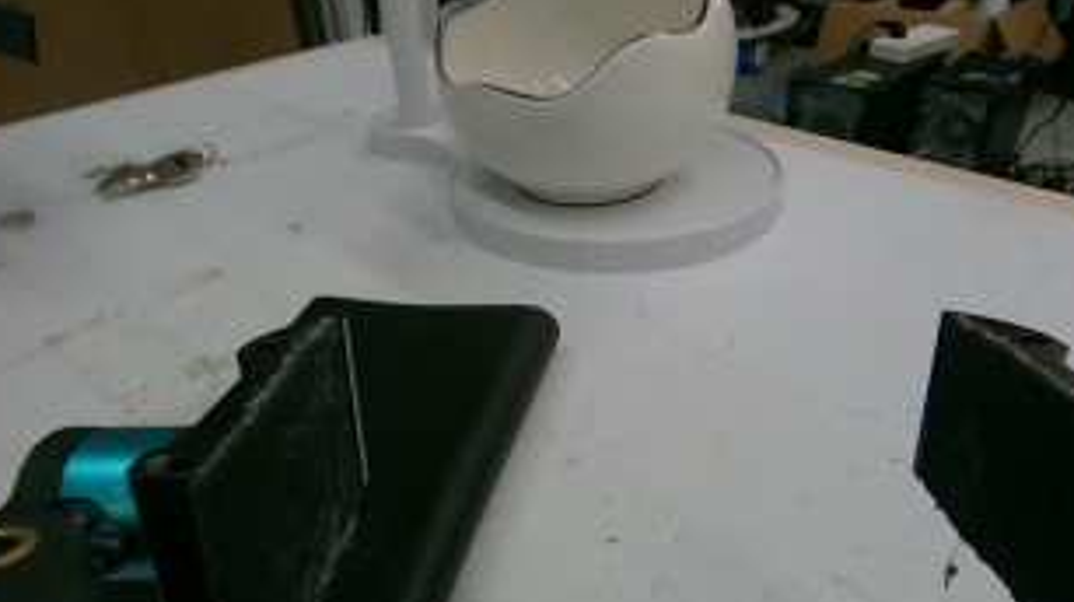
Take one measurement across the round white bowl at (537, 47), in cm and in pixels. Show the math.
Physical size ≈ 12.3 cm
Edge pixels: (442, 92), (729, 92)
Size in the image = 729 - 442 = 287 px
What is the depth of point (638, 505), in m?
0.220
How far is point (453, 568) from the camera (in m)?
0.191
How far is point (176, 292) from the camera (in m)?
0.329
